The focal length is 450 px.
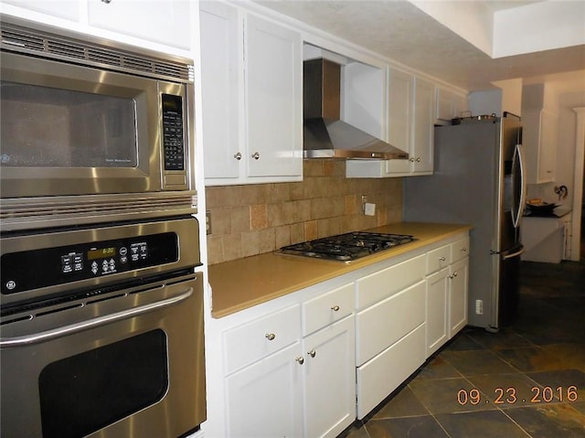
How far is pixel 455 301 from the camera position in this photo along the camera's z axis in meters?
3.69

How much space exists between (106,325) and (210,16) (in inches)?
53.1

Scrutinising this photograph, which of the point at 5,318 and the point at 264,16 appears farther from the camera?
the point at 264,16

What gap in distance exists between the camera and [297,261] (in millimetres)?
2459

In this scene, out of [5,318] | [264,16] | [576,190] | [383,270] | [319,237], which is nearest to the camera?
[5,318]

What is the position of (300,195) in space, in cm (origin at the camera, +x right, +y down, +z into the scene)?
(5, -16, 302)

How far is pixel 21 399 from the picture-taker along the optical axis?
3.39ft

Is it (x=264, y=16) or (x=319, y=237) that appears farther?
(x=319, y=237)

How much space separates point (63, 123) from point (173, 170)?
1.07 ft

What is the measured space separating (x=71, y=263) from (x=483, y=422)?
93.9 inches

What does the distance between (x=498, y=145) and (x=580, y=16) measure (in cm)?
108

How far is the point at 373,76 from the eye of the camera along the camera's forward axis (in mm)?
3215

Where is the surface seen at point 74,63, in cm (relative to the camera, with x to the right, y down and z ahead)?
(-53, -38, 111)

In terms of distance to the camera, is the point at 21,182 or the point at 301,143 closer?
the point at 21,182

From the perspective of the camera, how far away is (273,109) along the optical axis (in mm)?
2250

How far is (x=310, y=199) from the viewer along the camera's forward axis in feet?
10.2

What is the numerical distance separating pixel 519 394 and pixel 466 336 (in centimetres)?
100

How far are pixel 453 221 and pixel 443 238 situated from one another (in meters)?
0.72

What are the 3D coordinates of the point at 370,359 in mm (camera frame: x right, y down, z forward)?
(432, 778, 2508)

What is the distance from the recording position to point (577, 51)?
3.19 meters

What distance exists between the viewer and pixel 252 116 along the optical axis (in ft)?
6.97

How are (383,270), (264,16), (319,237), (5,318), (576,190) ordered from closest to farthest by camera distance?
(5,318)
(264,16)
(383,270)
(319,237)
(576,190)

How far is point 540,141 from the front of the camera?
6344mm
